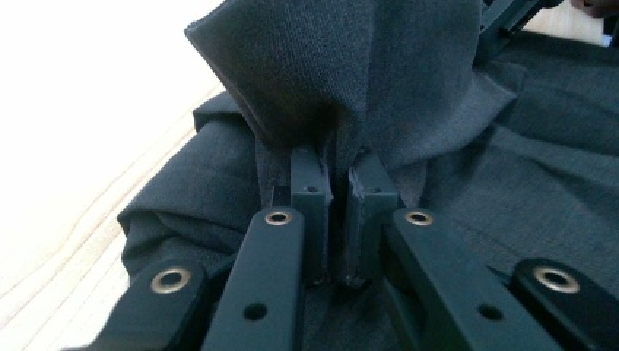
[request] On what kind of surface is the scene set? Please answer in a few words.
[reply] A pale, wood-grained surface.
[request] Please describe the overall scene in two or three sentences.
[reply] A black gripper reaches in from the bottom of the view and holds a raised fold of dark fabric between its fingers. The rest of the fabric lies crumpled on a pale surface with a wood-like grain. Part of another dark mechanical device is visible at the upper right.
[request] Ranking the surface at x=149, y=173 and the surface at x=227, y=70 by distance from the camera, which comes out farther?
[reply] The surface at x=149, y=173.
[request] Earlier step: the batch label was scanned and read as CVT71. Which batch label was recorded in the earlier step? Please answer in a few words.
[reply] CVT71
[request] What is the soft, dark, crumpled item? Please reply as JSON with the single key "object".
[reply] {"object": "dark fabric"}
